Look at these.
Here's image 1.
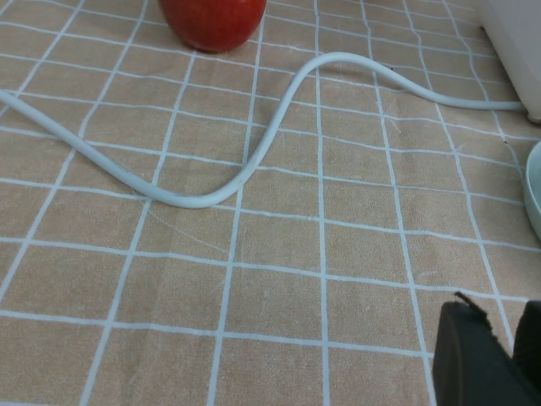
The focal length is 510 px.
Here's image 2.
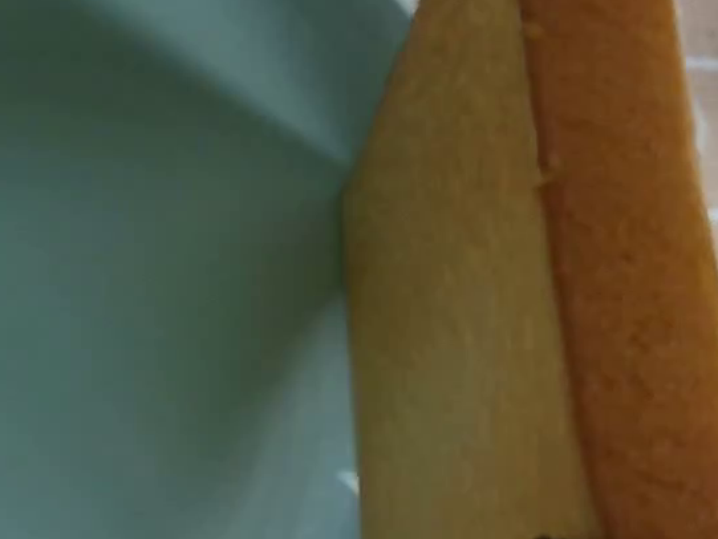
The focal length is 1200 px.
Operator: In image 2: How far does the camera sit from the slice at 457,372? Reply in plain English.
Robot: 5.7 inches or so.
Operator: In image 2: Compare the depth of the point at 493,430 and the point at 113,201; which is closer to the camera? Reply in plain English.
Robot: The point at 493,430 is the nearer one.
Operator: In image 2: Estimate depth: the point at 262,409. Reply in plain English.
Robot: About 8.1 inches from the camera.
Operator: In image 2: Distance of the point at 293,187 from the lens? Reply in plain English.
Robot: Depth: 8.4 inches.
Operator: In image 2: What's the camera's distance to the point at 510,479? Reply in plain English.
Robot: That's 4.9 inches.
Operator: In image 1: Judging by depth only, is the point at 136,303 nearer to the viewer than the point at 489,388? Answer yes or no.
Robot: No.
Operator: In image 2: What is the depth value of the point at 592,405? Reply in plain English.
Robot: Approximately 4.2 inches.
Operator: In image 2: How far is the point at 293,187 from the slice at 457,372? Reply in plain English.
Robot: About 3.0 inches.
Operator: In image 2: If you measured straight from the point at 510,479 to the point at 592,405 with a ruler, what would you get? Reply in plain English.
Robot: Just about 0.8 inches.
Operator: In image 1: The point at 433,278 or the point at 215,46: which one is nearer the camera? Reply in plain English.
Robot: the point at 433,278
